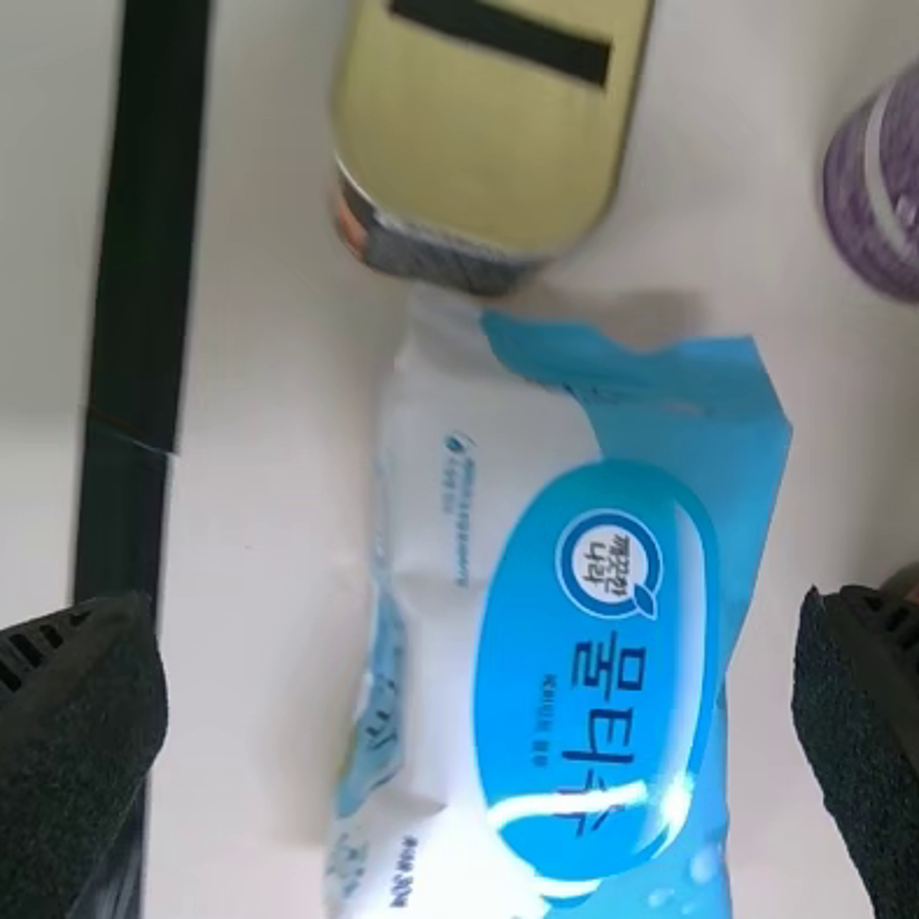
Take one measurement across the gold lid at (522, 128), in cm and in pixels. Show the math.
Real span: about 5.5 cm
Opposite edges: (334, 128), (626, 128)
Apparent span = 626 - 334 = 292 px
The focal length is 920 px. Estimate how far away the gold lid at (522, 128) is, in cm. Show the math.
Depth = focal length * real span / apparent span = 920 * 5.5 / 292 = 17.3 cm
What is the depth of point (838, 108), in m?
0.240
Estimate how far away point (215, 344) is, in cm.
20.2
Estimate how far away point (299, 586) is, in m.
0.209
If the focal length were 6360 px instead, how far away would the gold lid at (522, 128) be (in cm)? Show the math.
Depth = focal length * real span / apparent span = 6360 * 5.5 / 292 = 119.8 cm
